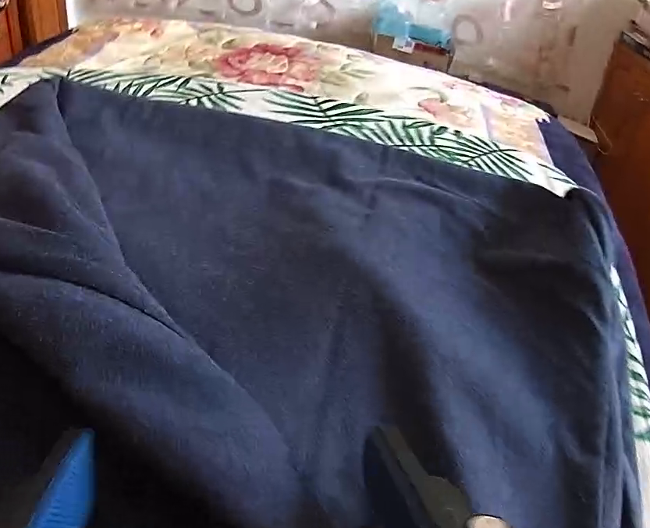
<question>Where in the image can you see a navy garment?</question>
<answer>x=236, y=277</answer>
